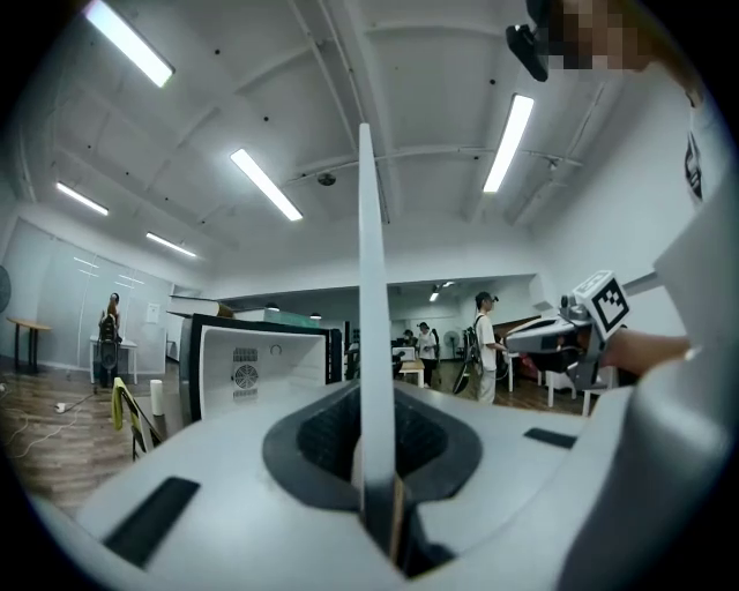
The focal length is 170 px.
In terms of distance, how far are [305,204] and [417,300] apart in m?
3.924

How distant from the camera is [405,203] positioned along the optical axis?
289.6 centimetres

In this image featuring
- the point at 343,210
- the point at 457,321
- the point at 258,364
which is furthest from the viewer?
the point at 457,321

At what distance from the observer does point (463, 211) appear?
9.603 feet

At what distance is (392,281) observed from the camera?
313.7 cm

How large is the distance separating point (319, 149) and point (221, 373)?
9.043 feet

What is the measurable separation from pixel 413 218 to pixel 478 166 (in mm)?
1458

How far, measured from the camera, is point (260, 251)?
3.935 m

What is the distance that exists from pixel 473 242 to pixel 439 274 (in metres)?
0.903

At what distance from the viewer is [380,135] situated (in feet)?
5.124

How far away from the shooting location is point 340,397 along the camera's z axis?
0.282 feet

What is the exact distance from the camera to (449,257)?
2919 millimetres

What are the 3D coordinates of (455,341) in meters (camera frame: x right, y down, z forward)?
(2.563, 1.380, 4.701)

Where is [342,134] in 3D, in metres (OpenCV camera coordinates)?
(-0.331, -2.058, 1.755)

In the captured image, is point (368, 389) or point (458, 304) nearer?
point (368, 389)

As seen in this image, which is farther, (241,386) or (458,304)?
(458,304)

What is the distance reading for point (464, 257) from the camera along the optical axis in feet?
9.351

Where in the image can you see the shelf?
(370, 266)
